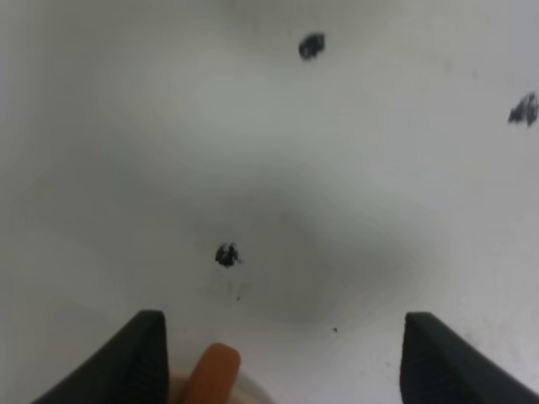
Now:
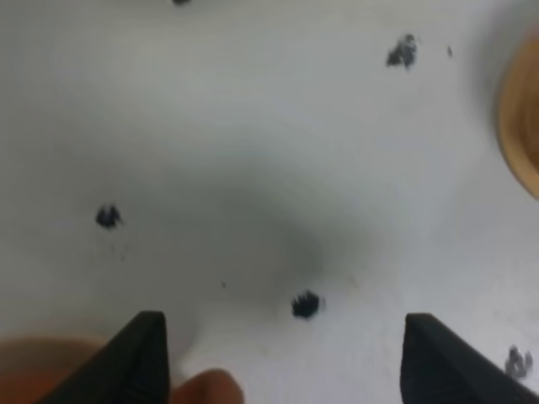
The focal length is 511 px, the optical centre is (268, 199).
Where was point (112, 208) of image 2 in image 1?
[231, 247]
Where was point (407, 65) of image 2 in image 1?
[529, 122]
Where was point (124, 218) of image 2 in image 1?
[241, 257]
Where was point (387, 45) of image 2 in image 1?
[511, 105]
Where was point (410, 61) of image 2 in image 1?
[533, 119]
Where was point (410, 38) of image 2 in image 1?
[533, 98]
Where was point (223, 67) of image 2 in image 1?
[345, 120]
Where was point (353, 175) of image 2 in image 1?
[471, 229]
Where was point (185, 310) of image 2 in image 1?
[296, 353]
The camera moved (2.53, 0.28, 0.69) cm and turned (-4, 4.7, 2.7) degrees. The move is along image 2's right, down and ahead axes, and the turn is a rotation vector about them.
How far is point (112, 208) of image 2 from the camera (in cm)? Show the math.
Same point in image 1: (231, 247)
Lens distortion: small
With the camera's turn undone = (231, 247) rotated by (4, -4.7, -2.7) degrees = (190, 214)
Shift in x = 190 - 112 = 78 px
Pixels from centre = 190 - 268 = -78 px
Depth = (focal length * move right - pixels from centre * move ahead) / shift = (511 * 2.53 - (-78) * 0.69) / 78 = (1292.83 - (-53.82)) / 78 = 1346.65 / 78 = 17.3 cm
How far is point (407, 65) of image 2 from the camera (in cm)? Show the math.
Same point in image 1: (529, 122)
Lens distortion: small
With the camera's turn undone = (529, 122) rotated by (4, -4.7, -2.7) degrees = (477, 78)
Shift in x = 477 - 407 = 70 px
Pixels from centre = 477 - 268 = 209 px
Depth = (focal length * move right - pixels from centre * move ahead) / shift = (511 * 2.53 - 209 * 0.69) / 70 = (1292.83 - 144.21) / 70 = 1148.62 / 70 = 16.4 cm
